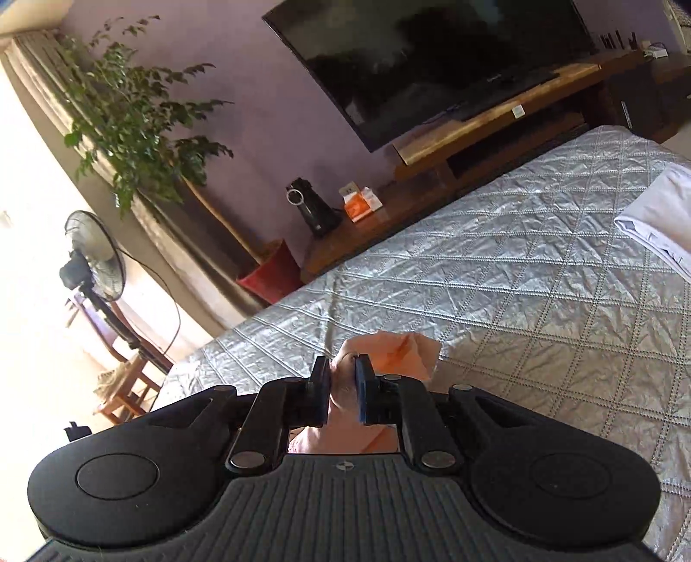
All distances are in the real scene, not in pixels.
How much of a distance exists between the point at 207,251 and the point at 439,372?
123.6 cm

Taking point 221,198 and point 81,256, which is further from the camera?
point 221,198

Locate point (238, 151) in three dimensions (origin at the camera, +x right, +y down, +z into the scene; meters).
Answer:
(-0.484, -0.632, 1.318)

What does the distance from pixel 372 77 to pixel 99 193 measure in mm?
1181

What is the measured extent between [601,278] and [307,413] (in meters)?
0.315

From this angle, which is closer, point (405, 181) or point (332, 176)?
point (405, 181)

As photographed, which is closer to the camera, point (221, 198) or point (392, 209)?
point (392, 209)

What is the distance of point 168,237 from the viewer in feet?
3.901

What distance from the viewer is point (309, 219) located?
126.2cm

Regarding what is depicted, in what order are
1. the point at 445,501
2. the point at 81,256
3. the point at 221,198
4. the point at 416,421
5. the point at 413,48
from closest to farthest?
the point at 445,501 → the point at 416,421 → the point at 413,48 → the point at 81,256 → the point at 221,198

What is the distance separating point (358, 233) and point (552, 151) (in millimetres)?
720

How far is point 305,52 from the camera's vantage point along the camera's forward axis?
2.754 ft

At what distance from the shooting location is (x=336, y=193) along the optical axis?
141.3cm

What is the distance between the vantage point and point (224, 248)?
1.493 metres

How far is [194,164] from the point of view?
91.5 cm

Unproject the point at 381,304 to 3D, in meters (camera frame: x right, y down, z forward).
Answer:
(0.053, 0.020, 0.468)

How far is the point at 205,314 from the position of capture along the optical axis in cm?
136.7

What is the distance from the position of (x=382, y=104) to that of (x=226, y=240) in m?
0.967

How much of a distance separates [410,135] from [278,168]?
603 millimetres

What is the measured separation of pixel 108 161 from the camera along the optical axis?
1.006 meters

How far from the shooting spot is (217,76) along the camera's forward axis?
110.3 centimetres

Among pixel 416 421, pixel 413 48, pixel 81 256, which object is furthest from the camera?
pixel 81 256

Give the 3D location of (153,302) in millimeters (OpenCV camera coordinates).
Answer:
(-862, 57, 1273)
